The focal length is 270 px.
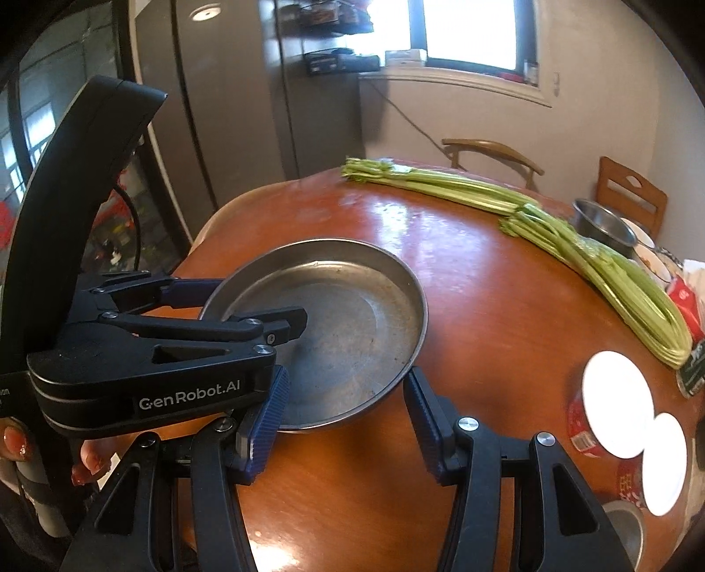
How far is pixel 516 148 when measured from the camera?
3.075ft

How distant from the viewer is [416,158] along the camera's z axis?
123.0cm

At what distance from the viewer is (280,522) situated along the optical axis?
0.153 metres

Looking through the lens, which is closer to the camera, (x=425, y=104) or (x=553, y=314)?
(x=553, y=314)

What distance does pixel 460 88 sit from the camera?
2.856ft

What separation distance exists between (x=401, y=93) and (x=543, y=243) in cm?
111.5

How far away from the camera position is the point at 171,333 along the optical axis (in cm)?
8.4

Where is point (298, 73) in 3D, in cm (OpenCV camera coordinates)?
(-16.9, -78.6, 68.3)

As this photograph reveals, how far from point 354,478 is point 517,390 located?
0.563 feet

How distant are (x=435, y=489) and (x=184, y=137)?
142.3cm

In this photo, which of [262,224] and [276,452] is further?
[262,224]

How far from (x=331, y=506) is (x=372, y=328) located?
14.3 cm

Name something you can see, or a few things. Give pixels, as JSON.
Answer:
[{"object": "steel bowl", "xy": [604, 225]}]

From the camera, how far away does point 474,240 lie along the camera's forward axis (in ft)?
1.253

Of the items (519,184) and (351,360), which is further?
(519,184)

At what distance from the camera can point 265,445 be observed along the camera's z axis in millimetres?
77

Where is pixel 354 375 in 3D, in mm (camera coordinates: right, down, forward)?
(3, 40, 139)

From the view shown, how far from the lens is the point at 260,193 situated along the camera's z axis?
2.077ft
